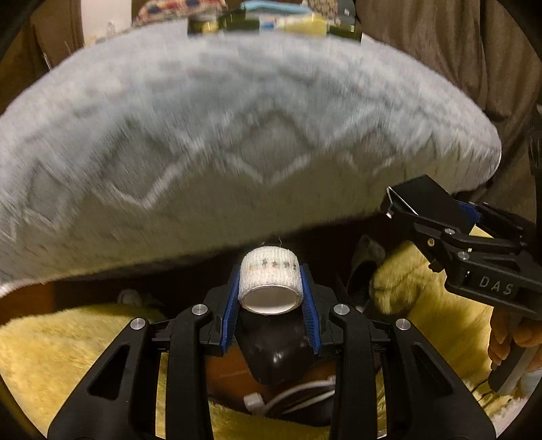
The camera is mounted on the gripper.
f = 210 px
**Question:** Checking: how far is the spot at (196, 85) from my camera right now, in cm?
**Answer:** Looks like 11 cm.

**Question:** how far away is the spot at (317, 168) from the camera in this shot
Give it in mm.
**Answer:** I'd estimate 166 mm.

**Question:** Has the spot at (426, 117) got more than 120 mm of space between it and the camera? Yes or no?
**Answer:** yes

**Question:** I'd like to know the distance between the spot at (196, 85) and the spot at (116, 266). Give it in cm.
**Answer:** The distance is about 19 cm.

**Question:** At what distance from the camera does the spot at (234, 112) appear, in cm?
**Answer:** Somewhere near 12 cm.

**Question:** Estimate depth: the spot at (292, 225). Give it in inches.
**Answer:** It's 9 in away.

